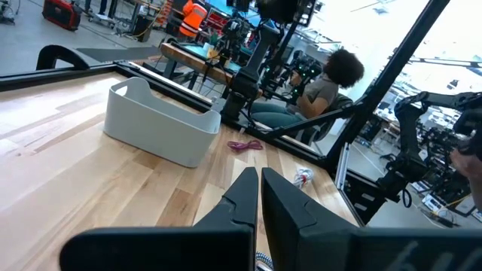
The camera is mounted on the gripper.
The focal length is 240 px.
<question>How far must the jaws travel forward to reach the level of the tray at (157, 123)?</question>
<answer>0.304 m</answer>
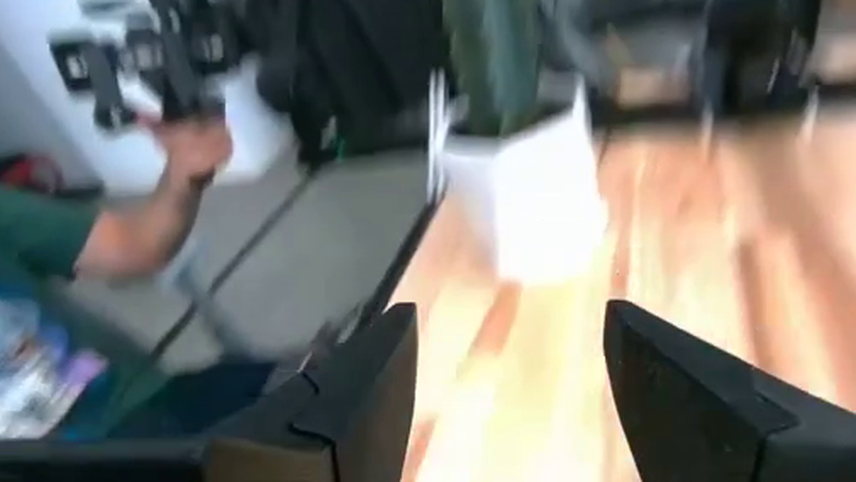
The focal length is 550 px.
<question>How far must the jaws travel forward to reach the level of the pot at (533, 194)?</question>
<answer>0.339 m</answer>
